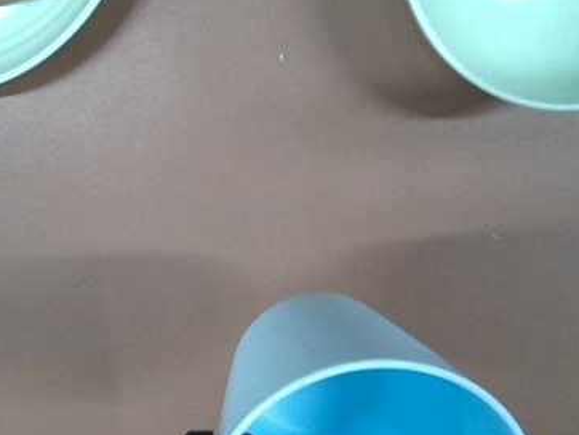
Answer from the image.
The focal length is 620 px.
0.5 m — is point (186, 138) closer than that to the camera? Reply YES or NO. YES
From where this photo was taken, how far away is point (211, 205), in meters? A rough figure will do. 0.30 m
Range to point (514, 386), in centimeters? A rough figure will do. 33 cm
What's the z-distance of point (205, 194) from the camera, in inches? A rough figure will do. 12 in
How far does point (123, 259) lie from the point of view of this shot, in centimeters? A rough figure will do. 31 cm
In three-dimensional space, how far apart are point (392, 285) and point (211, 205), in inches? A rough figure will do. 4 in
